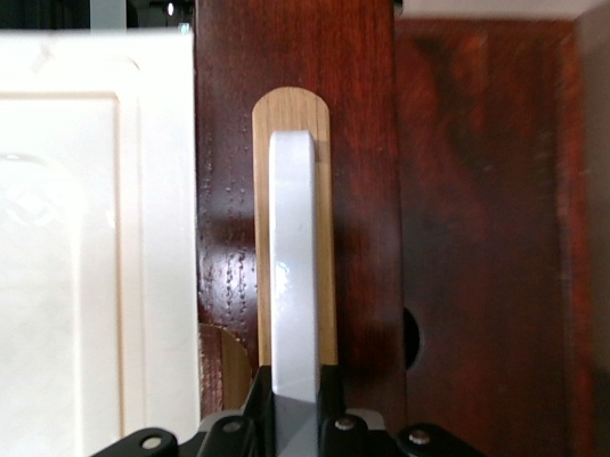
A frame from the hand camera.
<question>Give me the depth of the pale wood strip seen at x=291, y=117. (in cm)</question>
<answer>Its depth is about 16.4 centimetres.</answer>
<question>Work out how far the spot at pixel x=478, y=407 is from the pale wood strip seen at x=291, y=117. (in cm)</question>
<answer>Straight line: 17.7 centimetres.</answer>
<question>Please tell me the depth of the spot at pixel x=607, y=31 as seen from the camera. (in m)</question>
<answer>About 0.201 metres.</answer>
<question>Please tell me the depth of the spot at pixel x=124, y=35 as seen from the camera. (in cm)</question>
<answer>Depth: 23.7 centimetres.</answer>
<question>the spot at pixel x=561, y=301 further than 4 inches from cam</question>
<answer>yes</answer>
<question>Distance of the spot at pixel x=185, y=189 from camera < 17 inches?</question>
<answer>yes</answer>
